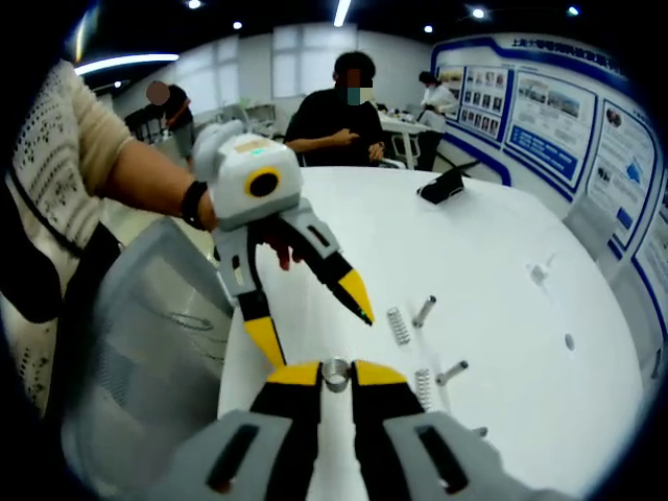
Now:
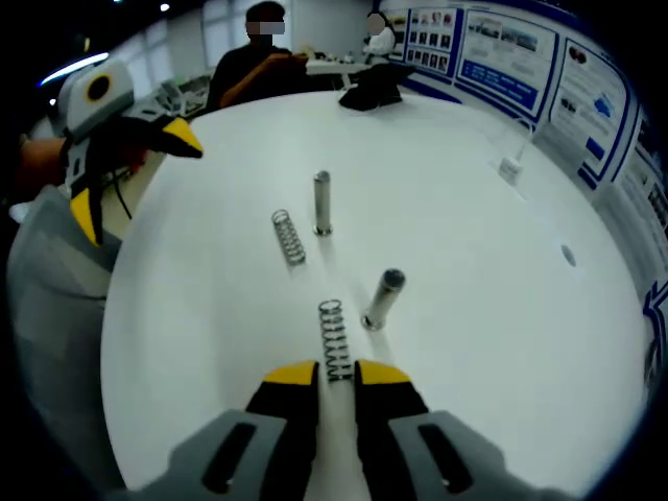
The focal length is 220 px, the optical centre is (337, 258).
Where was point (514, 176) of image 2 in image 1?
[541, 280]
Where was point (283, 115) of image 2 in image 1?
[373, 197]
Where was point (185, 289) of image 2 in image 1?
[324, 349]
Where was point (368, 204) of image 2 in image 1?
[443, 306]
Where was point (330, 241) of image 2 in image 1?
[421, 331]
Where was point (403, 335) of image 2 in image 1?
[454, 389]
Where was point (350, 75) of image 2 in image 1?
[410, 135]
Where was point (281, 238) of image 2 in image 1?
[393, 325]
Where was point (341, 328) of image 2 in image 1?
[425, 383]
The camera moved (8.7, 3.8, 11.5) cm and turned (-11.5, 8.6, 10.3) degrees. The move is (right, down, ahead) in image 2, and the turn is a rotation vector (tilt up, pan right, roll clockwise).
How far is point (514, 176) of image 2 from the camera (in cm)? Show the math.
Same point in image 1: (541, 280)
Lens distortion: too large to triangulate
Depth by eye ≈ 25.2 cm
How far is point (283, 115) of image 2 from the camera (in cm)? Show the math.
Same point in image 1: (373, 197)
Lens distortion: too large to triangulate
Depth by eye ≈ 37.7 cm
